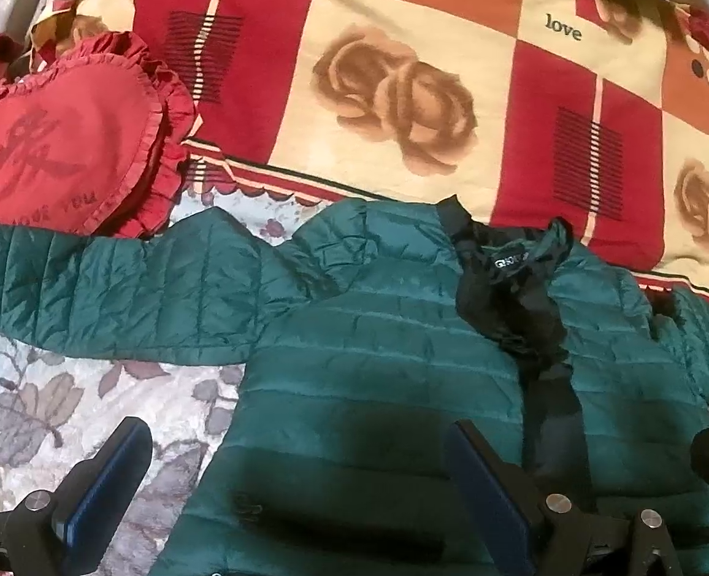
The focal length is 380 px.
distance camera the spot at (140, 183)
About 39.8 centimeters.

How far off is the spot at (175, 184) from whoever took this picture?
Depth: 42.5 centimeters.

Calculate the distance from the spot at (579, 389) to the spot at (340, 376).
Just about 19.5 centimeters.

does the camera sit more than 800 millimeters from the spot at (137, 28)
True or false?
false

